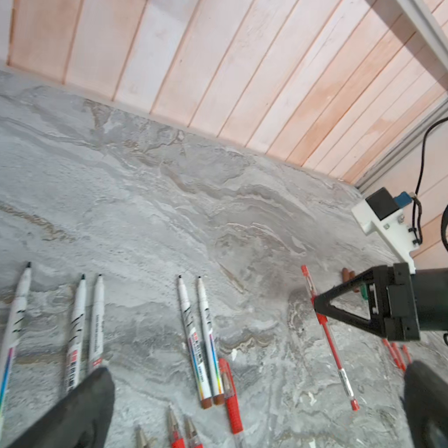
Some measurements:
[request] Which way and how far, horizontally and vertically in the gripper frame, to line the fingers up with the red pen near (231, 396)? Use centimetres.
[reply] 2.8 centimetres left, then 20.3 centimetres down
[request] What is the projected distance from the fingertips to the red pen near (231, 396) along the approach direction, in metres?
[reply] 0.123 metres
